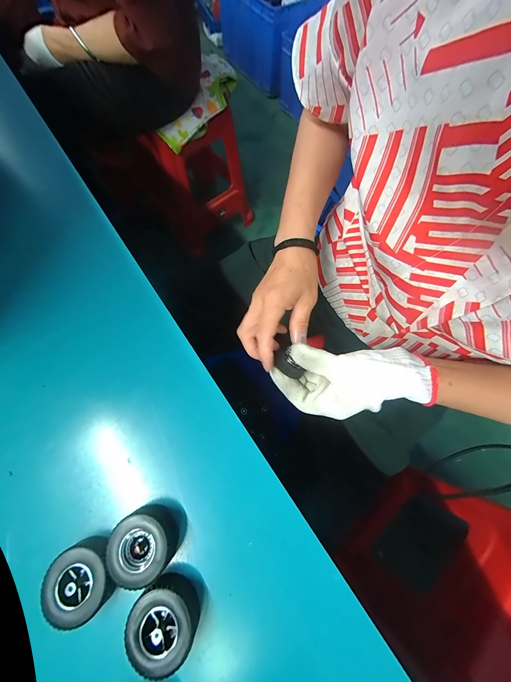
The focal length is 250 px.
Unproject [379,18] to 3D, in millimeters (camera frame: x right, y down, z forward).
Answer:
(80, -208, 160)

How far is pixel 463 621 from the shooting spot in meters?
0.368

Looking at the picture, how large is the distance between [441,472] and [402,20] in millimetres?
664

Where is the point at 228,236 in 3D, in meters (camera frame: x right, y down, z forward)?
(-0.125, -0.480, 1.142)

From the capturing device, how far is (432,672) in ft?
1.115

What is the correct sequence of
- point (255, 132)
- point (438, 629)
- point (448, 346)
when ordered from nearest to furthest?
point (448, 346) < point (438, 629) < point (255, 132)

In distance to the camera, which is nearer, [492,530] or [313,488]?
[492,530]

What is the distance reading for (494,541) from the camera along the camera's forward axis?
409 millimetres

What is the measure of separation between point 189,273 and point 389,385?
102.5cm

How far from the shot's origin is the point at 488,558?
39.6 cm

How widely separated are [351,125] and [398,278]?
0.434ft

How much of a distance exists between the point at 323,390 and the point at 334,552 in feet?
1.407

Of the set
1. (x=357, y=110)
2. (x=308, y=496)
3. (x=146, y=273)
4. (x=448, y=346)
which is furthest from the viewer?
(x=146, y=273)

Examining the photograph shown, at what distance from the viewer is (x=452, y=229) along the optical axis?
0.186 meters

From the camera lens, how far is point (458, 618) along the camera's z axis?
0.372 meters

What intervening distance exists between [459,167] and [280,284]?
151 millimetres

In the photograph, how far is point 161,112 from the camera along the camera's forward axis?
2.345 feet

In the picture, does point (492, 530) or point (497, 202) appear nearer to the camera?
point (497, 202)

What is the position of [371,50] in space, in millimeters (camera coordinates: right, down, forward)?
(80, -201, 172)

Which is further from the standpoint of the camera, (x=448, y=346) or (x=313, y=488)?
(x=313, y=488)

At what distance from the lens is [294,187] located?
0.296 meters

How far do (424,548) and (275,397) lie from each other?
1.620 ft

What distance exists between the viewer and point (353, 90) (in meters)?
0.193
